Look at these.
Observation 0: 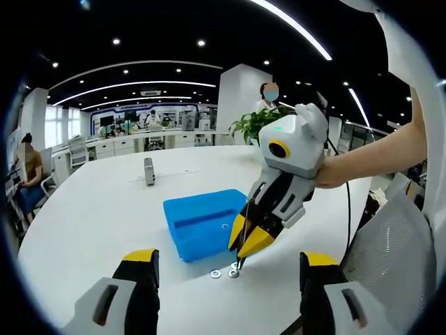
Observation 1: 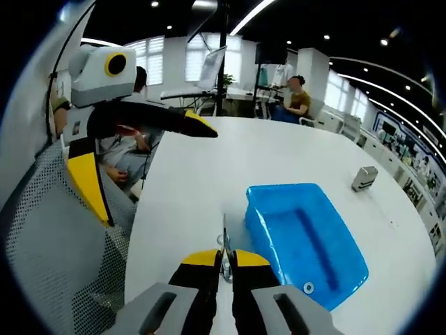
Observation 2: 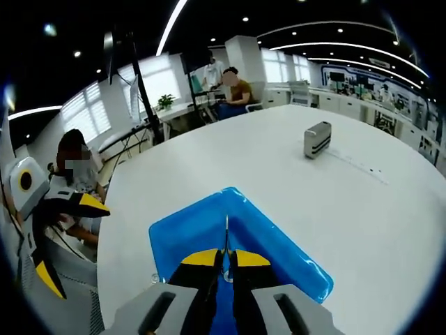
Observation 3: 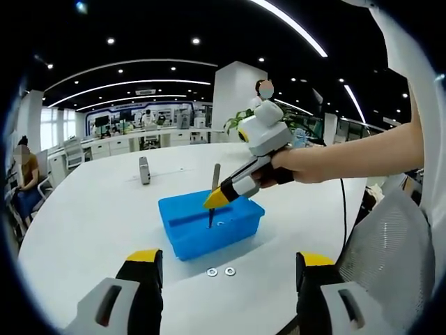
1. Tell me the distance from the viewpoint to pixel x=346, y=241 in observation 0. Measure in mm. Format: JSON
{"result_mm": 239}
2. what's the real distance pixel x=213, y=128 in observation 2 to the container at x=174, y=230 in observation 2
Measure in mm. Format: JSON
{"result_mm": 536}
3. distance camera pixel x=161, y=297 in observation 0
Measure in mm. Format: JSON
{"result_mm": 132}
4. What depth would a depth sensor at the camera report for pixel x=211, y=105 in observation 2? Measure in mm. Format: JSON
{"result_mm": 1942}
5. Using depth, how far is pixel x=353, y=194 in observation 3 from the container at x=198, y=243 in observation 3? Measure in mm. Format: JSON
{"result_mm": 617}
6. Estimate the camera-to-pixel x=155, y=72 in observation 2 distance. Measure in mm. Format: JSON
{"result_mm": 2898}
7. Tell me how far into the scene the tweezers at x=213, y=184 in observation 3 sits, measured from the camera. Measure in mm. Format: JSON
{"result_mm": 247}
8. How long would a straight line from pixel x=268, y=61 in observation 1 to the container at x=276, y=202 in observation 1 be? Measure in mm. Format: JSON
{"result_mm": 1868}
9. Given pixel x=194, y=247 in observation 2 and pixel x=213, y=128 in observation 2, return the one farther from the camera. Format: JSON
{"result": "pixel x=213, y=128 in observation 2"}
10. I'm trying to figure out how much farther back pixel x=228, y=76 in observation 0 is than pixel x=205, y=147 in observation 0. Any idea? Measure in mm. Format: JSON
{"result_mm": 1721}
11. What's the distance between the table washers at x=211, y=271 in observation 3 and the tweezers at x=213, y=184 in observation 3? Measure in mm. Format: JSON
{"result_mm": 143}
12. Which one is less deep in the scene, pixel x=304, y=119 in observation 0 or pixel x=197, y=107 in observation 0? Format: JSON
{"result": "pixel x=304, y=119 in observation 0"}
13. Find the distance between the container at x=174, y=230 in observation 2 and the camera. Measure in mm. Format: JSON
{"result_mm": 170}
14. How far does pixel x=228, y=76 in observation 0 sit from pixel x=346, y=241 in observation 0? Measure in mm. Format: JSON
{"result_mm": 3700}
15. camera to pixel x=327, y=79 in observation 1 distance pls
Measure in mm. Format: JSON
{"result_mm": 2458}
